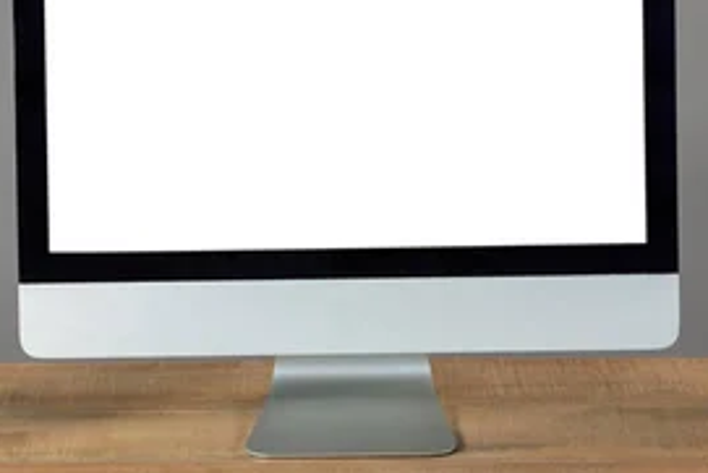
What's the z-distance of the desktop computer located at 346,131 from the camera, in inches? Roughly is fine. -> 100
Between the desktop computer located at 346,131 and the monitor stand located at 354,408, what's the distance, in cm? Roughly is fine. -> 24
